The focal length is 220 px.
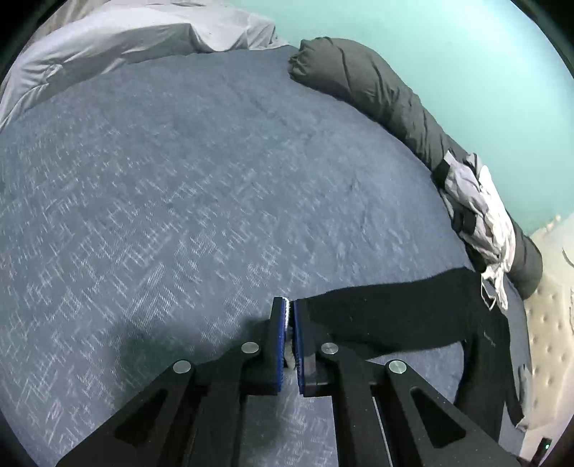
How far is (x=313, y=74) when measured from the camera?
0.53 metres

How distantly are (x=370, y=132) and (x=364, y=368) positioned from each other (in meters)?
0.67

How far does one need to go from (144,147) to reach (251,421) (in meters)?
0.29

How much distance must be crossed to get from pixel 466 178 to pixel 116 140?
0.91 metres

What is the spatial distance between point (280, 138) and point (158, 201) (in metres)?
0.22

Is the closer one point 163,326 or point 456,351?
point 163,326

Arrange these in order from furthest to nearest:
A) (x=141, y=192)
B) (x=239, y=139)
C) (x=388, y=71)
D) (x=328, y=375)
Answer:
(x=388, y=71) → (x=239, y=139) → (x=141, y=192) → (x=328, y=375)

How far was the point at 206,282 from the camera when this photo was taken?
166 mm

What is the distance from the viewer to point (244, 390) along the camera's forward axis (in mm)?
62

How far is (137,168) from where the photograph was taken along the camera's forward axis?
17.9 cm

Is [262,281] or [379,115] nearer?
[262,281]

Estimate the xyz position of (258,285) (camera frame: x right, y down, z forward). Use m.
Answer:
(-0.026, 0.036, 0.187)

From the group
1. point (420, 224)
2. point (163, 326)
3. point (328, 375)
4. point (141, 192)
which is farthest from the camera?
point (420, 224)

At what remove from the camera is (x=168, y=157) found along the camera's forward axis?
205 millimetres

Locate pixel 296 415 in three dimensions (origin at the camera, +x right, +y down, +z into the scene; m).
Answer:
(0.006, 0.141, 0.142)

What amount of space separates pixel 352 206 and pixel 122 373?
0.34 metres

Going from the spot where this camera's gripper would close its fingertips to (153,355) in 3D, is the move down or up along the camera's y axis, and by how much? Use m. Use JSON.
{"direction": "down", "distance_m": 0.042}

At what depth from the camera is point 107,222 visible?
140 millimetres

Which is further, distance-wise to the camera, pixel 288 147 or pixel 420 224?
pixel 420 224

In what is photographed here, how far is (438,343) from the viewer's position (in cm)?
25.5

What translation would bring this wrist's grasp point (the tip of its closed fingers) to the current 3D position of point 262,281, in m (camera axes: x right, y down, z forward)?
(-0.023, -0.002, 0.060)

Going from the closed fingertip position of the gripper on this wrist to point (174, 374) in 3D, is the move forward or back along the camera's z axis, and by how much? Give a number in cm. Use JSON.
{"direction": "back", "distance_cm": 7.2}

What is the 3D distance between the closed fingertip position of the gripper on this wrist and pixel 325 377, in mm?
66

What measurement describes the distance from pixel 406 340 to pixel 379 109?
70.1 cm

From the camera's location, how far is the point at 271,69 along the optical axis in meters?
0.52

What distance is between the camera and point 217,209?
0.671ft

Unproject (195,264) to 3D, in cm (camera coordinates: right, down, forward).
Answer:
(-7.5, 1.6, 16.9)
